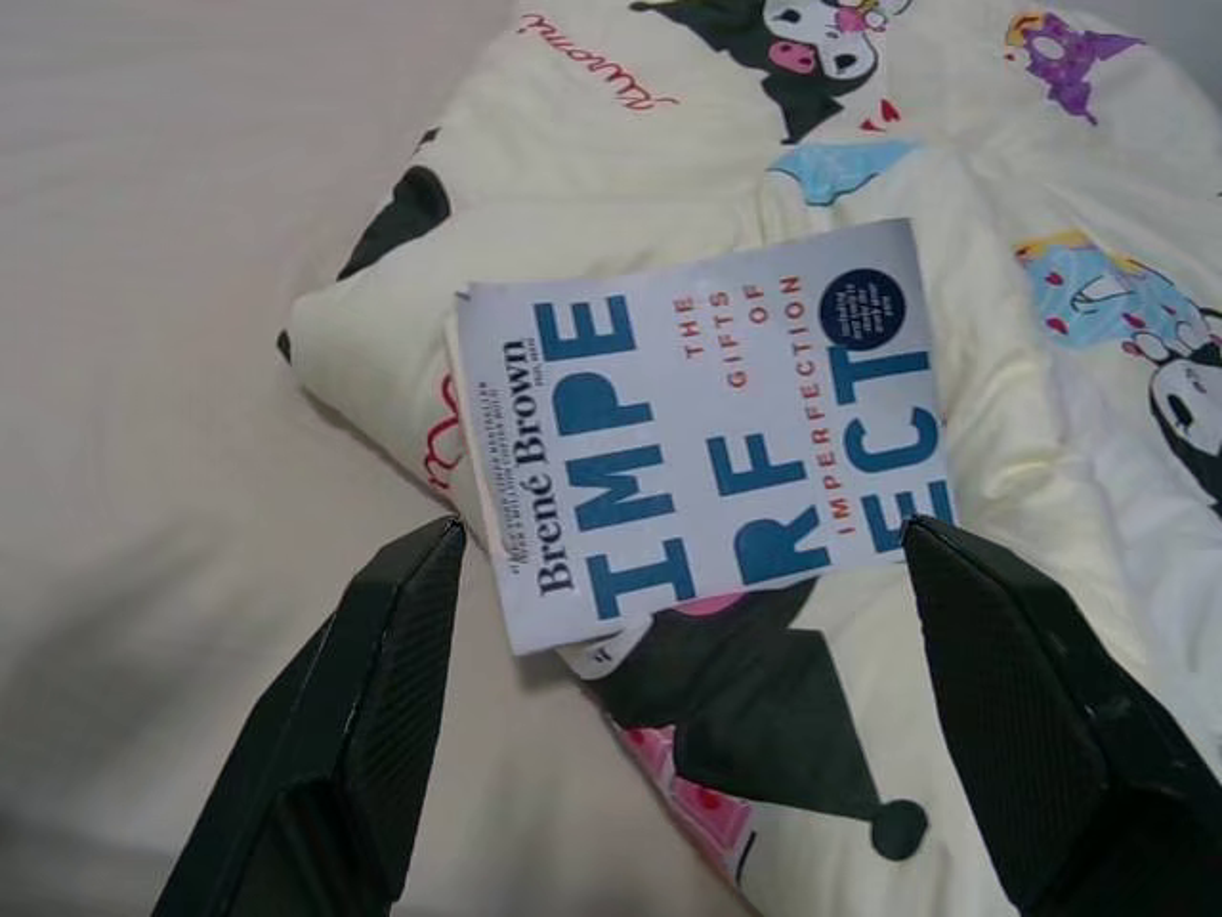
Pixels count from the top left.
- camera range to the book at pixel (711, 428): 0.32 meters
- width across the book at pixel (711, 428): 0.19 meters
